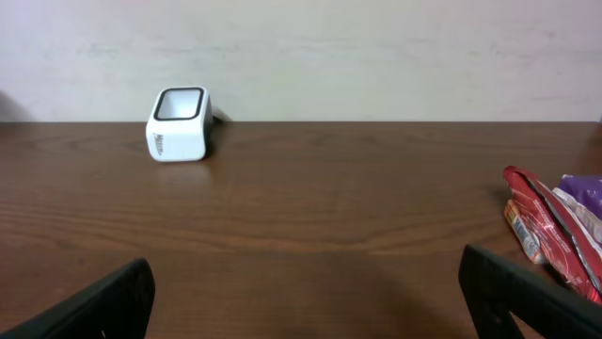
Input: Tell me the along-axis distance from the gripper's tips to the red packet seen at (531, 221). Answer in a sentence.
Output: Along the gripper's pointing direction, the red packet seen at (531, 221) lies ahead of the fingertips by 18.7 cm.
Input: Tell me the along-axis distance from the gripper's tips to the purple packet seen at (583, 200). Answer in a sentence.
Output: Along the gripper's pointing direction, the purple packet seen at (583, 200) lies ahead of the fingertips by 20.8 cm.
Input: The purple packet seen at (583, 200) sits on which side of the fingers, left or right? Answer in a sentence.
Output: With respect to the fingers, the purple packet seen at (583, 200) is located on the right.
Input: I need to center on the red packet seen at (531, 221). Shift left or right? Answer in a sentence.
Output: The red packet seen at (531, 221) is positioned to the gripper's right.
